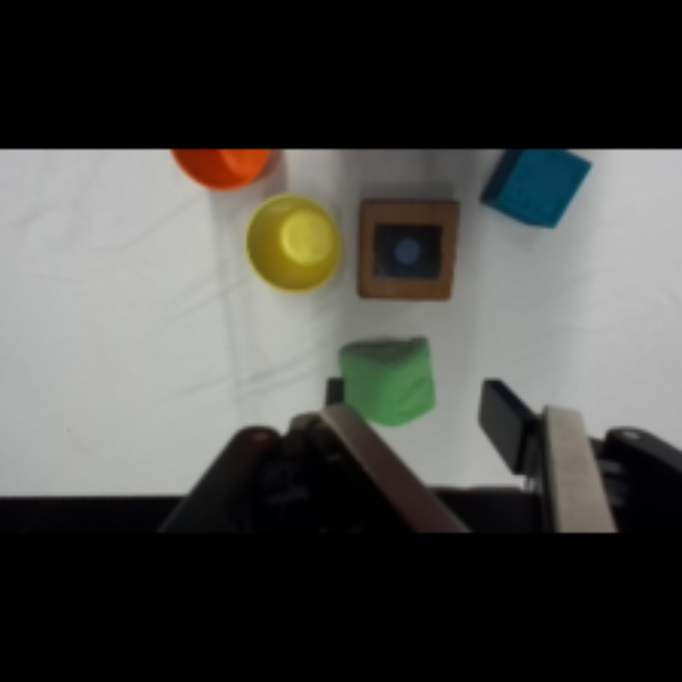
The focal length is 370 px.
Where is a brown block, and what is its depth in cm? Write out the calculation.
Location: (372, 214)
Edges: (409, 202), (409, 299)
Apparent span = 299 − 202 = 97 px
True span ≈ 8.6 cm
Distance = focal length × true span ÷ apparent span = 370 × 8.6 ÷ 97 = 32.8 cm
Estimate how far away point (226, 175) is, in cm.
33.7
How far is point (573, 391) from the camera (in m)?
0.415
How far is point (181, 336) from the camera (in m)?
0.413
